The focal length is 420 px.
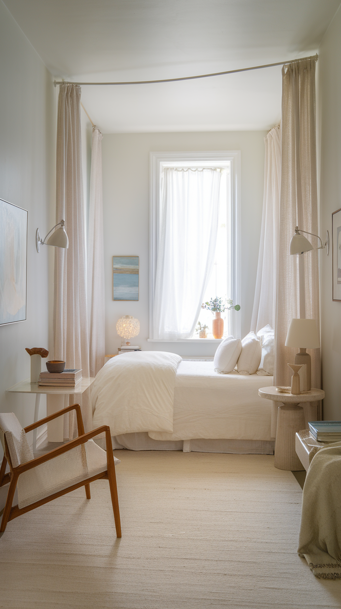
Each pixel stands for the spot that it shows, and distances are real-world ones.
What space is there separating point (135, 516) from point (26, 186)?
2.46 meters

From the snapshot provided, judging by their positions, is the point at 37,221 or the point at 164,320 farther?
the point at 164,320

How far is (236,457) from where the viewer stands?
3366mm

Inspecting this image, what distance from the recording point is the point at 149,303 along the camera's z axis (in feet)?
17.6

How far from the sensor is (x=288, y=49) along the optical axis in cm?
335

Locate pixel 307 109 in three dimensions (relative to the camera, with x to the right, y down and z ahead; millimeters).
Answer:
(1059, -1506, 3260)

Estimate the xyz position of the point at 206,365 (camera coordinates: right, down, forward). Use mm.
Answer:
(345, 585, 4017)

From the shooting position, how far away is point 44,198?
3.63m

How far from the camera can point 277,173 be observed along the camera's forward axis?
15.6 ft

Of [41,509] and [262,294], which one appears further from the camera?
[262,294]

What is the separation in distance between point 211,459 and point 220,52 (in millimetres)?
3254

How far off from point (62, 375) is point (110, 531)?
1.11 metres

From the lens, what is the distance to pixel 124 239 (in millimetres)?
5402

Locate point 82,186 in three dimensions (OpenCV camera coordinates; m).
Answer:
(-0.81, -1.09, 3.89)

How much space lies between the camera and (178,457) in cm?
336

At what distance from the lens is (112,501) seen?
216 cm

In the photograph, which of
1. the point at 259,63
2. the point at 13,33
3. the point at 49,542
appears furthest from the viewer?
the point at 259,63

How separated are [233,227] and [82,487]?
356 cm

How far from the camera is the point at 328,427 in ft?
7.58

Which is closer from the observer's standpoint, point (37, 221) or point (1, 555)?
point (1, 555)

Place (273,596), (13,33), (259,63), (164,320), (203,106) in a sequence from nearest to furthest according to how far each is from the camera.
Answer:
1. (273,596)
2. (13,33)
3. (259,63)
4. (203,106)
5. (164,320)

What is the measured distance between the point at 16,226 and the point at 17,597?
2.23 meters

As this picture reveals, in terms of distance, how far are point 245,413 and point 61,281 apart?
74.4 inches
